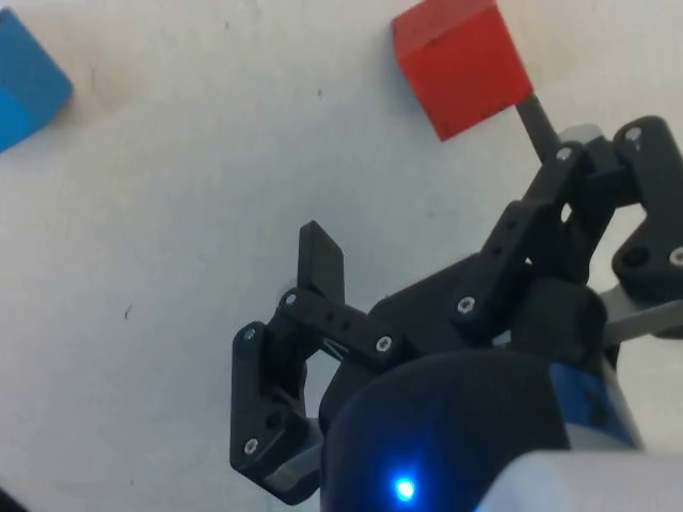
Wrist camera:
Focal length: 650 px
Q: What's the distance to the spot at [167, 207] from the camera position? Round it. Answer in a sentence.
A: The z-distance from the camera to the spot at [167, 207] is 0.41 m.
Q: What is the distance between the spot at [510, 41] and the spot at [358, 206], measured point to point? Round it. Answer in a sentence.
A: The Euclidean distance from the spot at [510, 41] to the spot at [358, 206] measures 0.15 m.
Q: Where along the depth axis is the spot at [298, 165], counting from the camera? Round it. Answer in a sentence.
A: From where the picture was taken, the spot at [298, 165] is about 0.39 m away.
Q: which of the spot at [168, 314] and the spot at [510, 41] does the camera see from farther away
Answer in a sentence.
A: Of the spot at [168, 314] and the spot at [510, 41], the one sitting further away is the spot at [168, 314].
